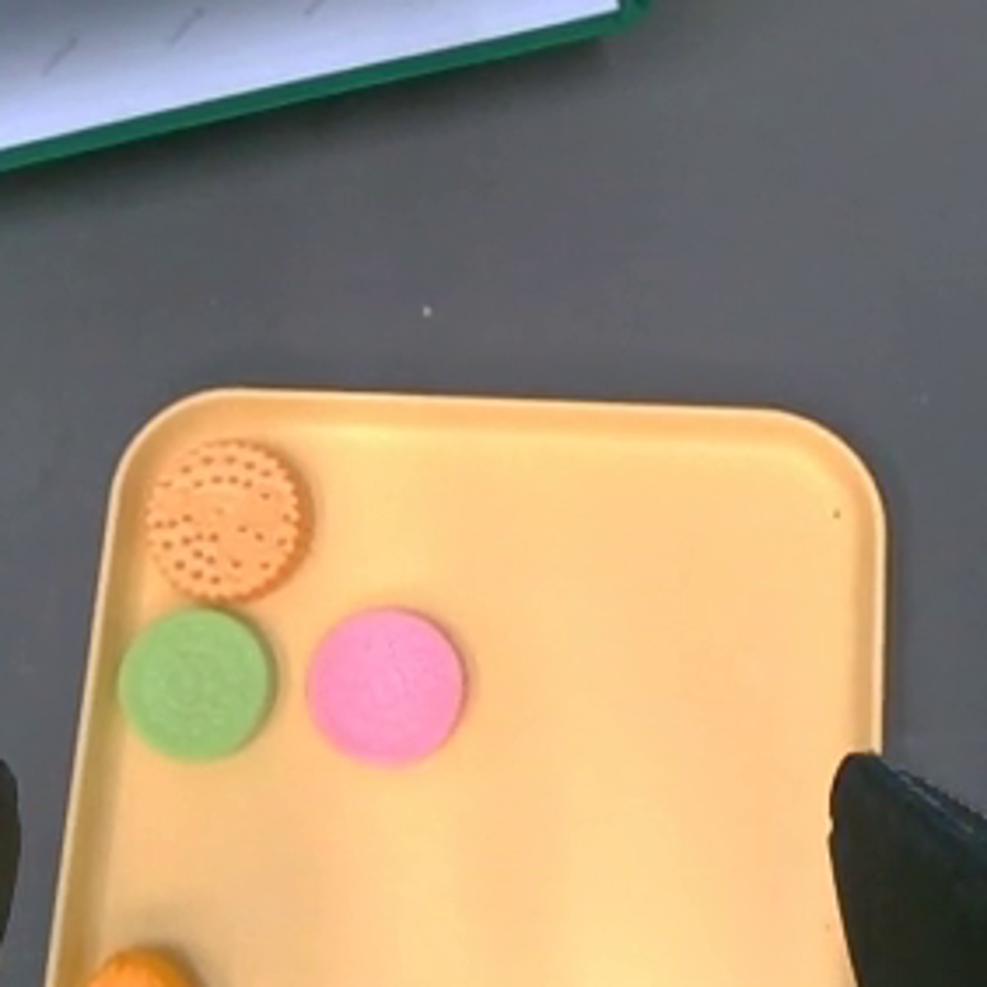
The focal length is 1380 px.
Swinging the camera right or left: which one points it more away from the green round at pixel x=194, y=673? right
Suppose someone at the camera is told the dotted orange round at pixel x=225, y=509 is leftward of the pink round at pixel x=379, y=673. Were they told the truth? yes
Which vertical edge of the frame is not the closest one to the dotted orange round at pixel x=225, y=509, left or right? right
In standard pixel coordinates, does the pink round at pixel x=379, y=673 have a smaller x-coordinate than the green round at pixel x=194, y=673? no
